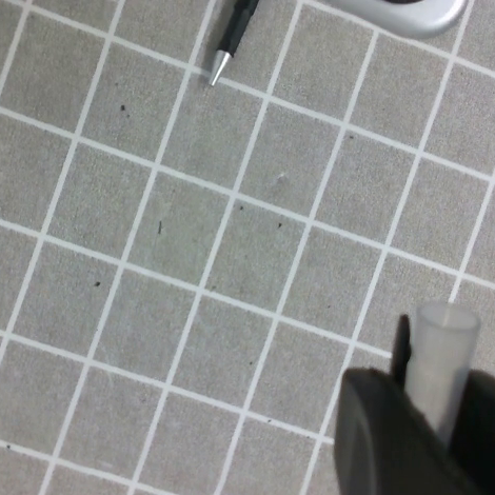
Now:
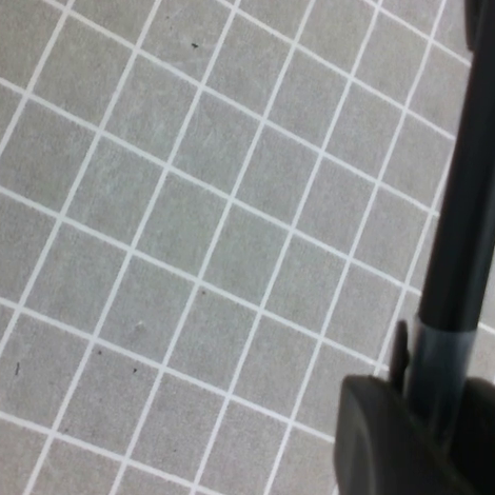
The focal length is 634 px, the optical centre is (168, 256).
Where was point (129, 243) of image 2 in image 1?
[264, 90]
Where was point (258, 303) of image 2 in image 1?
[416, 145]
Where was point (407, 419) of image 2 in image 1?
on the gripper
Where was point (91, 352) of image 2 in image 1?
[232, 207]
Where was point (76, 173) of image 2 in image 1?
[202, 18]
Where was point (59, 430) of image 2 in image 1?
[206, 287]
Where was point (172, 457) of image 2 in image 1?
[326, 313]
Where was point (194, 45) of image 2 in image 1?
out of view
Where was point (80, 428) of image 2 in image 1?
[227, 284]
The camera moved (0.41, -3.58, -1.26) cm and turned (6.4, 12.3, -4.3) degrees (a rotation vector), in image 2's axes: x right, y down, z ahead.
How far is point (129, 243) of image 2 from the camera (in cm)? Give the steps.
Same point in image 1: (264, 90)
Lens distortion: small
Without the rotation = (264, 90) rotated by (-6.4, -12.3, 4.3) degrees = (136, 168)
Shift in y = 168 - 243 = -75 px
Pixels from centre = 168 - 256 = -88 px
Depth = (focal length * move down - pixels from centre * move ahead) / shift = (634 * (-3.58) - (-88) * (-1.26)) / (-75) = (-2269.72 - 110.88) / (-75) = -2380.6 / (-75) = 31.7 cm
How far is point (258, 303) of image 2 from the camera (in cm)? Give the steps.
Same point in image 1: (416, 145)
Lens distortion: small
Without the rotation = (416, 145) rotated by (-6.4, -12.3, 4.3) degrees = (272, 234)
Shift in y = 234 - 303 = -69 px
Pixels from centre = 234 - 256 = -22 px
Depth = (focal length * move down - pixels from centre * move ahead) / shift = (634 * (-3.58) - (-22) * (-1.26)) / (-69) = (-2269.72 - 27.72) / (-69) = -2297.44 / (-69) = 33.3 cm
